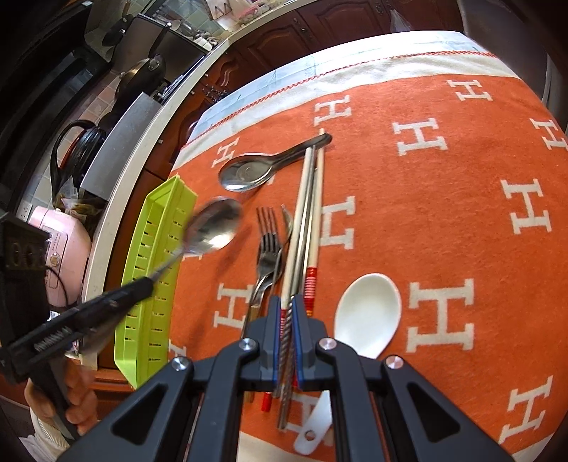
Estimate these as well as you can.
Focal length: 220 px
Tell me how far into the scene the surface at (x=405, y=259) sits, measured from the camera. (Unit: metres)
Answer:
About 0.129 m
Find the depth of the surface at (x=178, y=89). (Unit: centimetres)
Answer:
About 47.3 cm
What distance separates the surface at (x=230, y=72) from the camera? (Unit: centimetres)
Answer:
About 68.8 cm
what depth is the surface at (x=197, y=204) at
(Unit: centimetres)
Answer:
About 29.4 cm
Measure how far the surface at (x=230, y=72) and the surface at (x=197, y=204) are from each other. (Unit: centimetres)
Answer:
About 79.0 cm
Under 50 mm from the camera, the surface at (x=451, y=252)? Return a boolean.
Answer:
False
